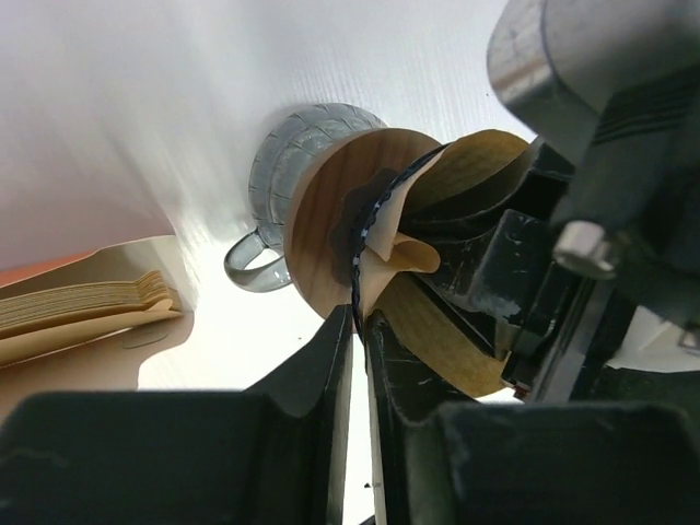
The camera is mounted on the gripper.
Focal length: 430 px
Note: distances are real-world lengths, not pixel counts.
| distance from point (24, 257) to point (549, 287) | 10.5in |
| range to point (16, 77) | 8.2in |
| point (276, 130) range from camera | 10.5in |
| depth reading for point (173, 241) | 10.3in |
